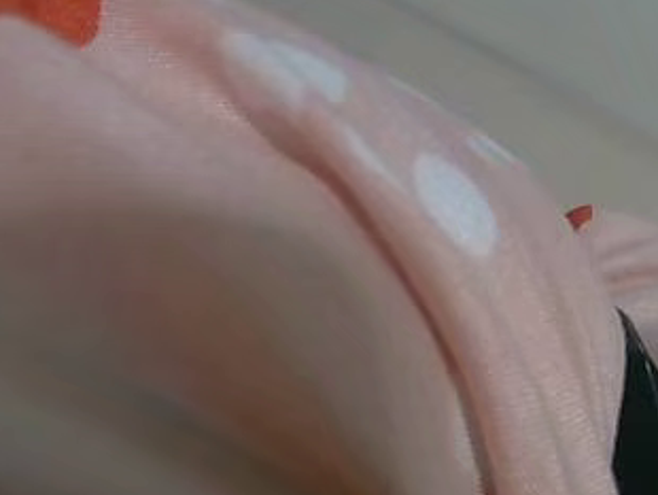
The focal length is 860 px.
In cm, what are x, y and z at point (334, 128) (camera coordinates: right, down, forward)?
(0.1, -1.0, 7.1)

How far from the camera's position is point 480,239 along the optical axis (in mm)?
70

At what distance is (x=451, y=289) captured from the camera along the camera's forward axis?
0.223 feet

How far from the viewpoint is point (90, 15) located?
0.252 feet

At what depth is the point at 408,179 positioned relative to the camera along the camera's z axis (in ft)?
0.233

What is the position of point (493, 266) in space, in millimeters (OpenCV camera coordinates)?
(13, 2, 70)

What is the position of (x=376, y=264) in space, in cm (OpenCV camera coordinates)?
(0.4, 0.1, 6.9)

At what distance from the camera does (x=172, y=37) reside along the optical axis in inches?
2.99

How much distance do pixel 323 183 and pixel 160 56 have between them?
0.71 inches

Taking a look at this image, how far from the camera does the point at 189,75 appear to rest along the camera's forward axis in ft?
0.244

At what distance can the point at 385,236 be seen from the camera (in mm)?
70

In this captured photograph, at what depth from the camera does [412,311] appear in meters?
0.069

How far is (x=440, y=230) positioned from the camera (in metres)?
0.069
